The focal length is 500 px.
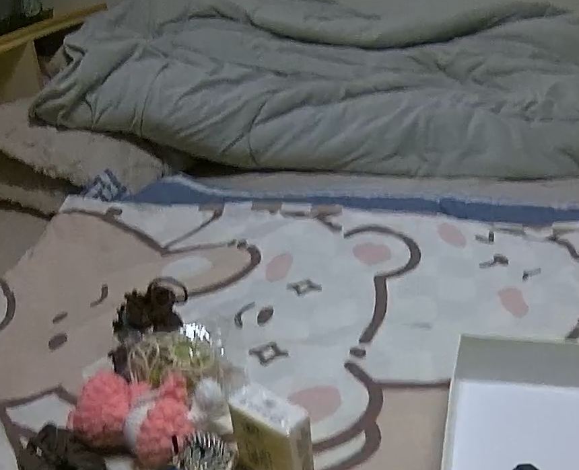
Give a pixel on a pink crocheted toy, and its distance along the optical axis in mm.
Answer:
(137, 410), 351 mm

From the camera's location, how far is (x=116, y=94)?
2.632 ft

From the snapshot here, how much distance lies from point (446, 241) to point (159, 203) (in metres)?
0.403

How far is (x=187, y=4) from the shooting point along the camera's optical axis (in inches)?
40.07

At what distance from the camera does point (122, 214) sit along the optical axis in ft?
2.295

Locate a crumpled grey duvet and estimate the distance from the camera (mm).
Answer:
(439,94), 824 mm

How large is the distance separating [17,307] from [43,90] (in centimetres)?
40.5

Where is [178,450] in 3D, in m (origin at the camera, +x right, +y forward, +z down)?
(-0.083, 0.330, 0.150)

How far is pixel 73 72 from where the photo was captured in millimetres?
769

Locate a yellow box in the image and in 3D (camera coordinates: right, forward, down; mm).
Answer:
(275, 440), at (-10, 294, 127)

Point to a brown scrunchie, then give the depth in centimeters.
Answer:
(60, 460), 32.7 centimeters

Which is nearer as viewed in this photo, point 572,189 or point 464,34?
point 572,189

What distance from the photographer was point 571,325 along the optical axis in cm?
43.6

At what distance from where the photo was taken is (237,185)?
834 mm

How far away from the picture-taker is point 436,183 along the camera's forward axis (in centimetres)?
75.9

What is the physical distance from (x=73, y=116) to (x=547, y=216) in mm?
762

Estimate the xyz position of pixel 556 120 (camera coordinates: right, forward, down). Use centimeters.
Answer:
(43.3, 74.6, -21.4)

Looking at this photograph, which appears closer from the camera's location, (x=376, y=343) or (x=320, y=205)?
(x=376, y=343)

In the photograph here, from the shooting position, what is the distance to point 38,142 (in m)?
0.801

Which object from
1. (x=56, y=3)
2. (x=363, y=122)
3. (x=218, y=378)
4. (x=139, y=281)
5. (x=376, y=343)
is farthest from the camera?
(x=56, y=3)

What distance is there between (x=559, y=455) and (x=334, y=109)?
64.8 cm
